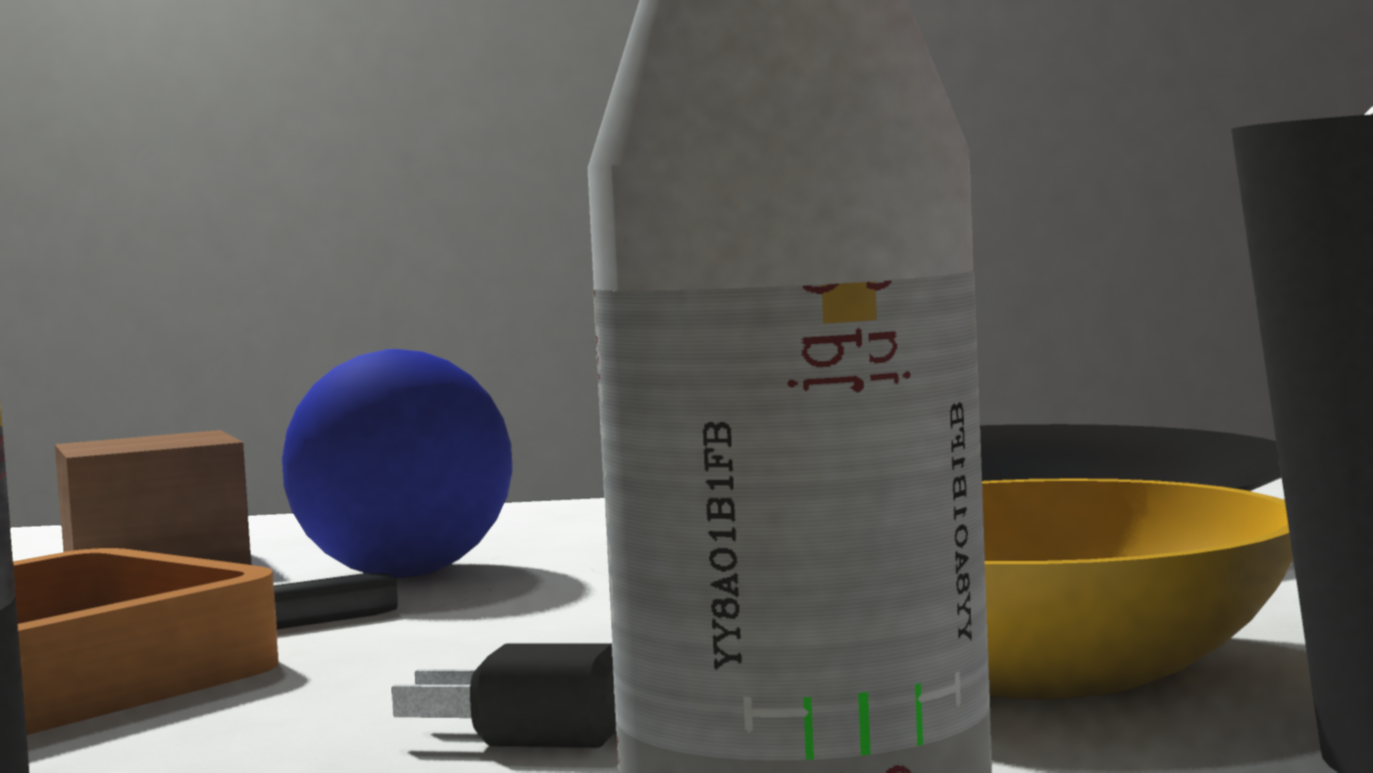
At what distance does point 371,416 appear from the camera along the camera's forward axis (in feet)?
1.75

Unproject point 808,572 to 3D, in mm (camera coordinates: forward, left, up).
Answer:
(228, -14, -22)

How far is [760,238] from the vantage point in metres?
0.23

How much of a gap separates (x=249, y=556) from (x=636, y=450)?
384mm

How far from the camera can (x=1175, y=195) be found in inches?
141.09

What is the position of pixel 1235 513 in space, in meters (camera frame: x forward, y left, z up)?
(0.432, -0.123, -0.028)

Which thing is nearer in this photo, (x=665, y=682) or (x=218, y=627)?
(x=665, y=682)

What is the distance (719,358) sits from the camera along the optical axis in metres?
0.23

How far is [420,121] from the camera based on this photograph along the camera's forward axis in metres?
3.29

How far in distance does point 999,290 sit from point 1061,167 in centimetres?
25.4

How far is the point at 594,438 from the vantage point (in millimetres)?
3393

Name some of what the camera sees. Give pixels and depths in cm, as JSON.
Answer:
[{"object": "charger", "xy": [523, 695], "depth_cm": 36.9}, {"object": "plug", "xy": [334, 598], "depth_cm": 50.3}]

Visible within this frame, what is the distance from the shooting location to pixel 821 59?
227 mm

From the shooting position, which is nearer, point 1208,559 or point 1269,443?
point 1208,559

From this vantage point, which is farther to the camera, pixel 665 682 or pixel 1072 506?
pixel 1072 506

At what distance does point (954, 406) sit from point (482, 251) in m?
3.12

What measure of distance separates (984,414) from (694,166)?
3.36 m

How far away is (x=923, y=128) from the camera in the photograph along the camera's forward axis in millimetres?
231
